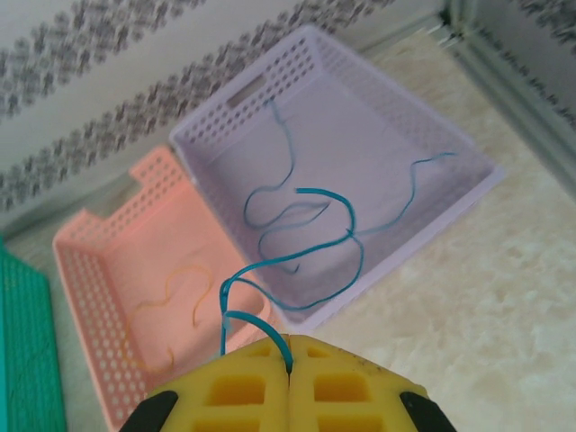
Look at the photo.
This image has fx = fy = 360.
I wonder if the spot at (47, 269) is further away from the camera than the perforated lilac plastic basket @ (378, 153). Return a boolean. true
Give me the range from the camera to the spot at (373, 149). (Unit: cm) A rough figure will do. about 47 cm
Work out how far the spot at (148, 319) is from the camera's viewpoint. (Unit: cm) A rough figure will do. about 48 cm
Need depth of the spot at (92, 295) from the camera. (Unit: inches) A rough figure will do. about 18 in
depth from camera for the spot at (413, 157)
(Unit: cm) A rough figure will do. about 44 cm
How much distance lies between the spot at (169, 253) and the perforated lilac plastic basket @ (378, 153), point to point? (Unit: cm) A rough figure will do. about 32 cm
